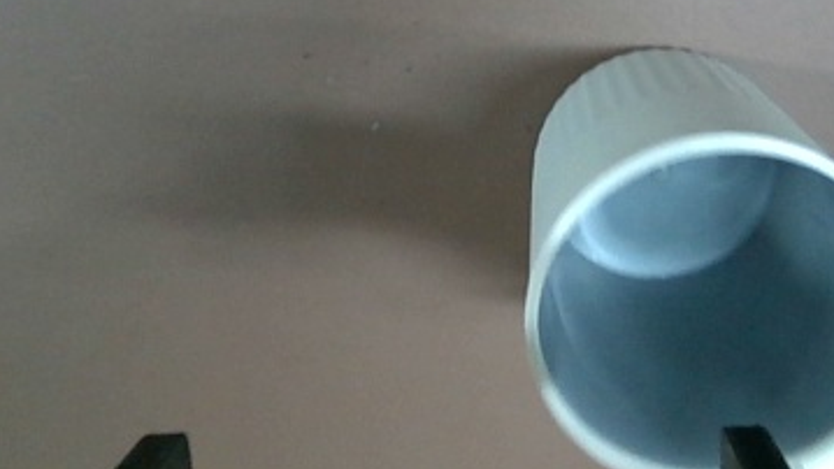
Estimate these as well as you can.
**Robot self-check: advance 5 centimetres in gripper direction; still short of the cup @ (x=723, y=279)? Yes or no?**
Yes

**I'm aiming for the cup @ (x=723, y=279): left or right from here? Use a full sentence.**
Relative to the gripper, the cup @ (x=723, y=279) is on the right.

